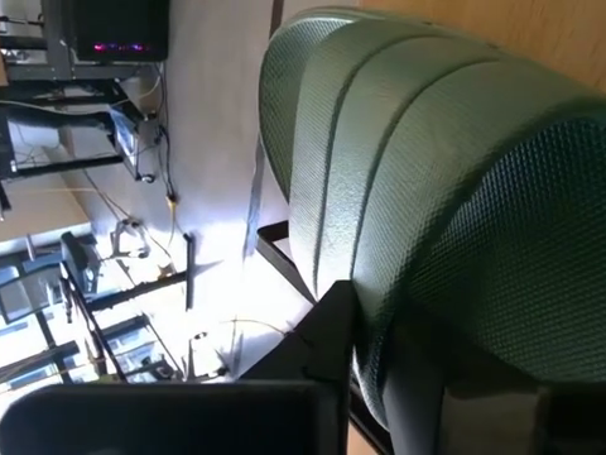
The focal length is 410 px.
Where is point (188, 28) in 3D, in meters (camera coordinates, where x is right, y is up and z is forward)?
(-0.658, 1.154, 2.419)

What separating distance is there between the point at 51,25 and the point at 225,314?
2.076 meters

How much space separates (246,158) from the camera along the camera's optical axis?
2.278 m

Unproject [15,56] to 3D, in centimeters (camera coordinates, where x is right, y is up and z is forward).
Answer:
(-179.3, 107.2, 268.1)

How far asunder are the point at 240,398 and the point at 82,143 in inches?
171.92

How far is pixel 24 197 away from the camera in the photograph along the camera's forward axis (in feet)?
13.455

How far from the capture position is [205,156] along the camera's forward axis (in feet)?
8.636

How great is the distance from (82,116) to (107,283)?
1.446 m

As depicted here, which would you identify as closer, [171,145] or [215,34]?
[215,34]

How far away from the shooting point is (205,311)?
10.485ft

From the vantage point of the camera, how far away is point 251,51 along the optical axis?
2.015 meters

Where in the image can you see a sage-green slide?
(480, 190)

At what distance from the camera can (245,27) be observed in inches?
79.05

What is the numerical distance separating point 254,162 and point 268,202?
0.761ft

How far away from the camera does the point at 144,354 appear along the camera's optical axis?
11.479 feet

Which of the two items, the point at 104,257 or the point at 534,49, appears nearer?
the point at 534,49

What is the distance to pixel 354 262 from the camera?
0.345ft

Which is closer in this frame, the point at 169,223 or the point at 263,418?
the point at 263,418
